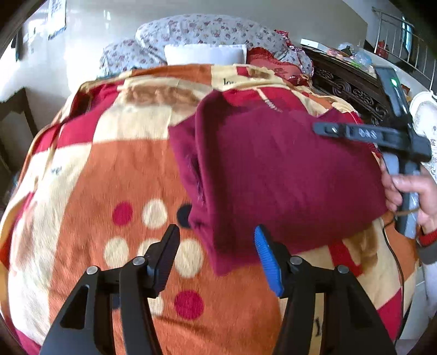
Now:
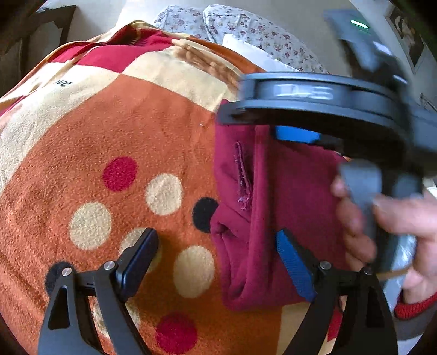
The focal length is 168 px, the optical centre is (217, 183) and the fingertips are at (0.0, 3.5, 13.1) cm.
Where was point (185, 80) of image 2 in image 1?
[138, 124]
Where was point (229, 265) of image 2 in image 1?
[211, 245]
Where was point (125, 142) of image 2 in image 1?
[117, 191]
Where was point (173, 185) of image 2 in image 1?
[158, 205]
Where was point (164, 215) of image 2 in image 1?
[159, 227]
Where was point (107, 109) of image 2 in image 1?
[96, 175]
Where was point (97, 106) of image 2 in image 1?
[88, 176]
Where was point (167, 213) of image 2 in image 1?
[160, 225]
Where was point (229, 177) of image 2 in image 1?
[191, 184]
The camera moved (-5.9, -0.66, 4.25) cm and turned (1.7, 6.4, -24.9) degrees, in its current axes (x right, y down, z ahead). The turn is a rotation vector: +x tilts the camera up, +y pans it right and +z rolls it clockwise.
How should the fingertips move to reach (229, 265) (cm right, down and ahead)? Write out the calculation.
Same point in image 1: (211, 245)
Lens distortion: small
With the camera's turn undone = (211, 245) rotated by (-1.7, -6.4, 24.9) degrees = (165, 239)
Disparity in x = 165 - 229 = -64 px
Pixels from centre = 165 - 217 = -52 px
Depth = (focal length * move right - pixels from centre * move ahead) / disparity = (168 * (-5.9) - (-52) * 4.25) / (-64) = (-991.2 - (-221)) / (-64) = -770.2 / (-64) = 12.0 cm
Right of the camera ~ 0.9 cm
Down from the camera ~ 6.3 cm
From the fingertips = (right, down, depth) - fingertips = (0.9, 6.3, 12.0) - (0.0, 3.5, 13.1) = (0.9, 2.8, -1.1) cm
Would closing now pinch that exact spot? no
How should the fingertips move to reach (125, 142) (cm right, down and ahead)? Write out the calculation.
Same point in image 1: (117, 191)
Lens distortion: too large to triangulate
Depth by eye ~ 13.2 cm
Right of the camera ~ -8.3 cm
Down from the camera ~ -3.7 cm
From the fingertips = (right, down, depth) - fingertips = (-8.3, -3.7, 13.2) - (0.0, 3.5, 13.1) = (-8.3, -7.2, 0.1) cm
Would closing now pinch that exact spot? no
